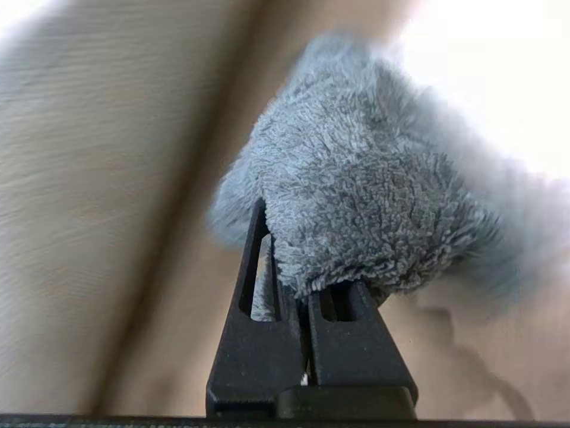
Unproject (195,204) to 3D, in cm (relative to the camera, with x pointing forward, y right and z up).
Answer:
(24.3, -5.9, 0.5)

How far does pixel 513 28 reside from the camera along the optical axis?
0.18 m

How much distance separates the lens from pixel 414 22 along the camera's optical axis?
196 millimetres

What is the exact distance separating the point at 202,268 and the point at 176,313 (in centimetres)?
4.1

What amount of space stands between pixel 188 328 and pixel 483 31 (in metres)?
0.24

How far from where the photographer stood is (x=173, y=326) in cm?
25.7

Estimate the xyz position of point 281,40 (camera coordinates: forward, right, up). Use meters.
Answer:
(0.222, -0.002, 0.101)

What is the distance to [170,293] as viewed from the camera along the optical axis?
10.09 inches

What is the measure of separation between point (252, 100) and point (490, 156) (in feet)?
0.44

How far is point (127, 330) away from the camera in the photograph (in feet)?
0.89

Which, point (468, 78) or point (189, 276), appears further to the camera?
point (189, 276)

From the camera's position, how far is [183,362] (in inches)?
10.04

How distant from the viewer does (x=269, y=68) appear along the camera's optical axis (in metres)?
0.23

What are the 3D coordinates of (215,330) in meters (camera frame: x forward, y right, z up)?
(0.243, -0.046, -0.076)

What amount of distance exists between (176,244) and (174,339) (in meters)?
0.07

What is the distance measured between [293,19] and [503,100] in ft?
0.39

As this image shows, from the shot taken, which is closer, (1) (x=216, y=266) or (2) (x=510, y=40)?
(2) (x=510, y=40)

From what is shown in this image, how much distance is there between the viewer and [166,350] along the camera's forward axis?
26.1cm

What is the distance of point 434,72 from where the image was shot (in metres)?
0.19

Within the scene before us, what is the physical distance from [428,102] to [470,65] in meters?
0.02
